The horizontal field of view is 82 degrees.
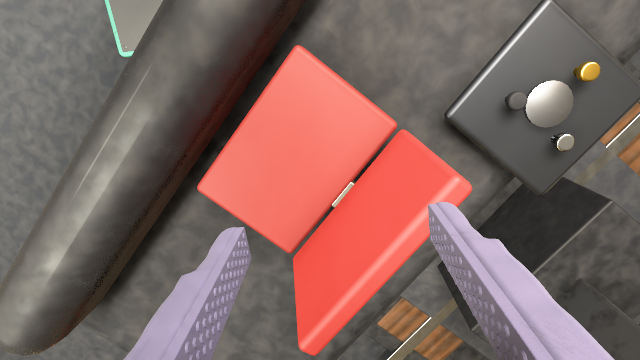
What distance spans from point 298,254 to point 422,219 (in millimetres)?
248

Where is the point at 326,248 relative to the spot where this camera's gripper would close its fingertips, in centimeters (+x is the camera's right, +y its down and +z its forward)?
(0.1, 6.7, 32.6)

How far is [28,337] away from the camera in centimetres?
58.3

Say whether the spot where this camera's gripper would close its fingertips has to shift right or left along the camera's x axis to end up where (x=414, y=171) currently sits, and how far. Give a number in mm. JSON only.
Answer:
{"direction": "right", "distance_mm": 99}

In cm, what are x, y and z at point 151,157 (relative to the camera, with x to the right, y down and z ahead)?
(-22.5, -3.0, 49.5)

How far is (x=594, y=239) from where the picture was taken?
104.7 centimetres

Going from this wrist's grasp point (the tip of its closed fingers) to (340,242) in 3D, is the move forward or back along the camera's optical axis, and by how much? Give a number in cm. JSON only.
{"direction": "forward", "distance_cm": 30.3}

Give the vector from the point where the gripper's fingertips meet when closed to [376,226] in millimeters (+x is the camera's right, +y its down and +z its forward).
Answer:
(56, 29, 253)

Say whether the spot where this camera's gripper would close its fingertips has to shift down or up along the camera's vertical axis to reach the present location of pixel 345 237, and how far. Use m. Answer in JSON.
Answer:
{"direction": "down", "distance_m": 0.049}

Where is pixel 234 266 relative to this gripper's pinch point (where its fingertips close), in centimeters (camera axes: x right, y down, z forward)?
(-4.1, 1.0, -2.3)

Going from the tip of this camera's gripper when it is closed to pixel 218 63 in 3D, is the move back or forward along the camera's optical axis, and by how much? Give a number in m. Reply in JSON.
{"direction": "forward", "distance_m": 0.296}

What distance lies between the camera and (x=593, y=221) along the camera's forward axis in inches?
40.61

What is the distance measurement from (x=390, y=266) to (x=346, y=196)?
168 mm

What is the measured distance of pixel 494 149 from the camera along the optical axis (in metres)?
0.591

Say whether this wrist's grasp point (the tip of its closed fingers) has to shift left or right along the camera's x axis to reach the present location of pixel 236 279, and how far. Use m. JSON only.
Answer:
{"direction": "left", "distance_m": 0.040}

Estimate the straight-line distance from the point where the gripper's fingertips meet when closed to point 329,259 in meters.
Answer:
0.312

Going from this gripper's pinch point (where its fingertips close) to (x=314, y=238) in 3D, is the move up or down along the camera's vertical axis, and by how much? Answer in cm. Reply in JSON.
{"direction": "down", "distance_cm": 6.2}

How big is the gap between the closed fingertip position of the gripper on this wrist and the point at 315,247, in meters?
0.364

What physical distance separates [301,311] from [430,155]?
241 millimetres

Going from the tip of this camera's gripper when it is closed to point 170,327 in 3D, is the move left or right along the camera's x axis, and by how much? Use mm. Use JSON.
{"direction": "left", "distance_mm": 49}
